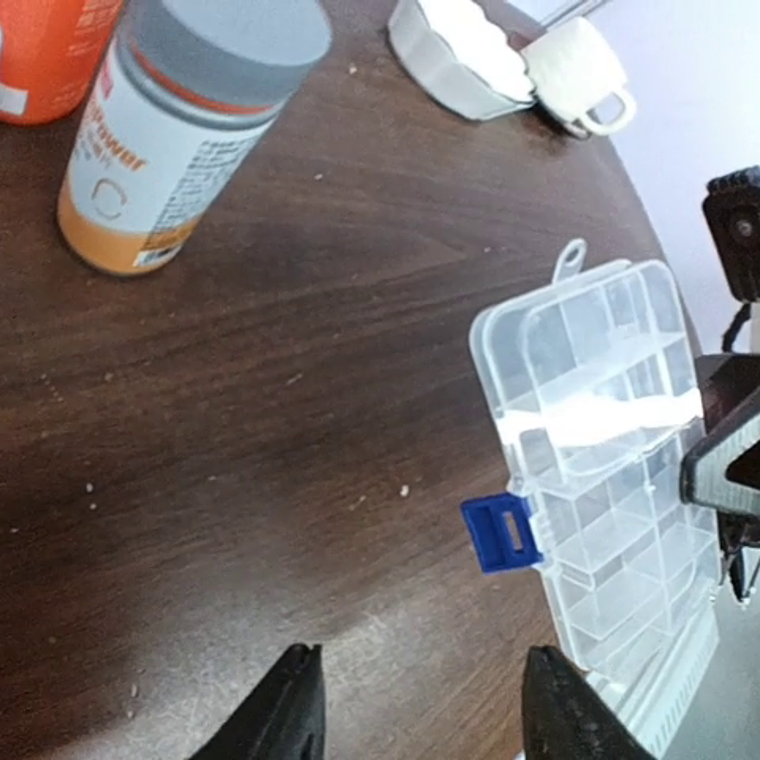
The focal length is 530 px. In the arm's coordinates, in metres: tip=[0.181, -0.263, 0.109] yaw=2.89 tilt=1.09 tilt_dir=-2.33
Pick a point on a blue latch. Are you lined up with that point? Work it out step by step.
Blue latch: pixel (497, 526)
Going straight down, the gripper lands at: (225, 646)
Gap right in the picture ≈ 0.047 m
Gap up in the picture ≈ 0.040 m
Picture right, in the arm's axes = (cos(yaw), sin(yaw)) = (cos(2.89), sin(2.89)) = (-0.969, 0.249)
Picture up, in the arm's axes = (-sin(yaw), cos(yaw)) = (-0.249, -0.969)
Move = gap right × picture right + gap up × picture up = 0.047 × (-0.969, 0.249) + 0.040 × (-0.249, -0.969) = (-0.056, -0.027) m
New position = tip + move = (0.181, -0.263) + (-0.056, -0.027) = (0.125, -0.290) m
Distance to move = √((-0.056)² + (-0.027)²) = 0.062 m
Lined up (within 0.02 m)? 0.062 ≥ 0.02, so no
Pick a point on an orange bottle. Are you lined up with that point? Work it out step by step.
Orange bottle: pixel (54, 38)
Going straight down, the gripper lands at: (225, 646)
Gap right in the picture ≈ -0.126 m
Gap up in the picture ≈ 0.164 m
Picture right, in the arm's axes = (cos(yaw), sin(yaw)) = (cos(2.89), sin(2.89)) = (-0.969, 0.249)
Picture up, in the arm's axes = (-sin(yaw), cos(yaw)) = (-0.249, -0.969)
Move = gap right × picture right + gap up × picture up = -0.126 × (-0.969, 0.249) + 0.164 × (-0.249, -0.969) = (0.081, -0.190) m
New position = tip + move = (0.181, -0.263) + (0.081, -0.190) = (0.262, -0.453) m
Distance to move = √(0.081² + (-0.190)²) = 0.207 m
Lined up (within 0.02 m)? 0.207 ≥ 0.02, so no
